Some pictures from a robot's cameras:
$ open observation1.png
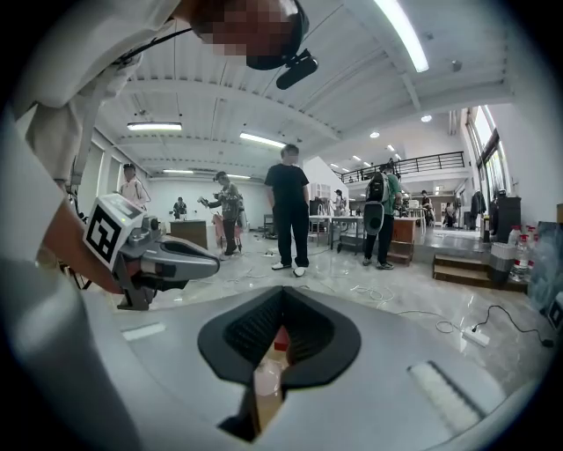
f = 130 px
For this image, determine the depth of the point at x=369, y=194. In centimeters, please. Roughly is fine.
179 cm
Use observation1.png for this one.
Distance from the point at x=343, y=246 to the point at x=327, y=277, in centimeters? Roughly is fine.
173 cm
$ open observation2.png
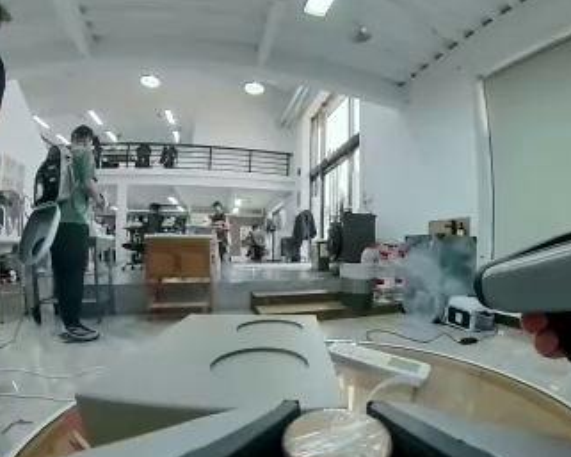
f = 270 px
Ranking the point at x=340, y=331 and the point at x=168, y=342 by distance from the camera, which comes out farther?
the point at x=340, y=331
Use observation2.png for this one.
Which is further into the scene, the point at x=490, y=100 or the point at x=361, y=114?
the point at x=361, y=114
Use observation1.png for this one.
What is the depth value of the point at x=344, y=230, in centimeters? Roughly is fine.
323 cm
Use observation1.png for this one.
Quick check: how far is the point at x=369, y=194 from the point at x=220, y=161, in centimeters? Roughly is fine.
515 cm
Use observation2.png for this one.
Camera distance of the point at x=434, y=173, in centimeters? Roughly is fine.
290 cm
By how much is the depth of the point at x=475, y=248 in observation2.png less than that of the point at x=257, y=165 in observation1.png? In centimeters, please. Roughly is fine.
305 cm
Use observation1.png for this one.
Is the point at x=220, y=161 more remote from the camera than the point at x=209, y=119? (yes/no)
yes
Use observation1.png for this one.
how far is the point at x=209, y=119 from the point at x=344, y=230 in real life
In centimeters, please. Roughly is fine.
414 cm
